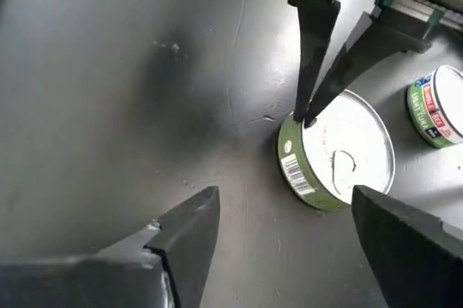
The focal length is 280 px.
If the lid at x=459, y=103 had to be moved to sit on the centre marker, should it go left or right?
left
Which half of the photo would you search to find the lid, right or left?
right
